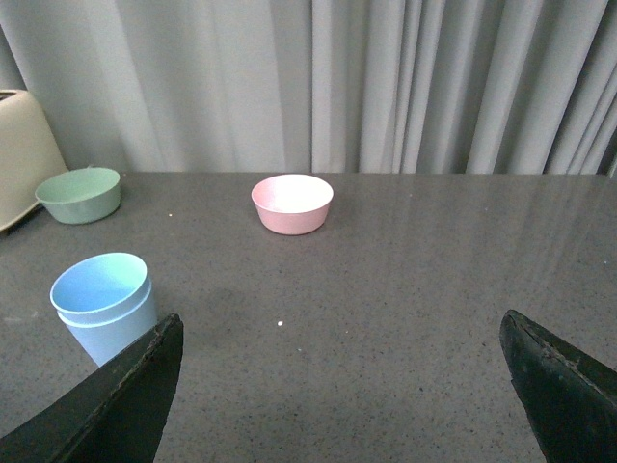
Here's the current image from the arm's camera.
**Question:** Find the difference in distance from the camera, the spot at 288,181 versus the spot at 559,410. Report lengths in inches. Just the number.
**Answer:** 21.4

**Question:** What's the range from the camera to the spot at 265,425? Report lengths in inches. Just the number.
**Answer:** 12.5

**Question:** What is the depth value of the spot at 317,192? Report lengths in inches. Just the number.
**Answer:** 23.9

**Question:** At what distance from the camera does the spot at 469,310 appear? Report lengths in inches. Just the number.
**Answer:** 17.0

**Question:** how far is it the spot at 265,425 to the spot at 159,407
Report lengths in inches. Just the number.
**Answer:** 10.3

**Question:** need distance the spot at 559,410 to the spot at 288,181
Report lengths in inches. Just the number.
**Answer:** 22.2

